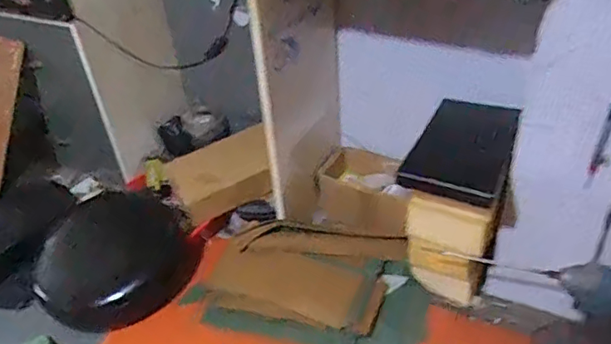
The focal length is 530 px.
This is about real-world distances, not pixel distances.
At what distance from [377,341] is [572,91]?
0.57 meters

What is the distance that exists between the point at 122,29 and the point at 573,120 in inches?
38.24

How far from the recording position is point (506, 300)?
1.08 m

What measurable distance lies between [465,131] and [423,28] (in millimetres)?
265

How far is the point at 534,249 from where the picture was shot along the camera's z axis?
98.1cm

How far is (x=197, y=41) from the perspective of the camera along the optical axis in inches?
55.36

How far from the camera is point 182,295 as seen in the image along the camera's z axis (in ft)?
3.82

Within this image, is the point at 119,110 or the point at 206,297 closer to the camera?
the point at 206,297

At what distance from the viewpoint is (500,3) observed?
2.604ft

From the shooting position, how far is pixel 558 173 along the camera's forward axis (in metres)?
0.92

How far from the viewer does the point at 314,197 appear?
4.136 ft

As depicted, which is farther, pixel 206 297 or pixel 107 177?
pixel 107 177

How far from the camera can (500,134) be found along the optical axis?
1.08 meters

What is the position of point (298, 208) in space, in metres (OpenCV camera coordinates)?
(-0.018, 0.089, 1.264)

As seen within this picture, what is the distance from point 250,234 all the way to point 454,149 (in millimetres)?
488

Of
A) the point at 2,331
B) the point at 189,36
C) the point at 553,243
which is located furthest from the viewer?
the point at 189,36

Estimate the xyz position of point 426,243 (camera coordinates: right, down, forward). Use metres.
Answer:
(0.230, 0.138, 1.017)

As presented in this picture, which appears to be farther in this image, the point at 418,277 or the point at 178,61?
the point at 178,61

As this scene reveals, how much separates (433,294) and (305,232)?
0.979 feet

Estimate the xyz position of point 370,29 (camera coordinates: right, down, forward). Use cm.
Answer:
(13.2, -29.1, 109.4)

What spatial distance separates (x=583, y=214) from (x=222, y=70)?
2.922 ft

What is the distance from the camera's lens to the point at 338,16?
109.3 cm

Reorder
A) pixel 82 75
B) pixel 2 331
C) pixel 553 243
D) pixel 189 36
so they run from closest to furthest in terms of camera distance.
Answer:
1. pixel 553 243
2. pixel 2 331
3. pixel 82 75
4. pixel 189 36
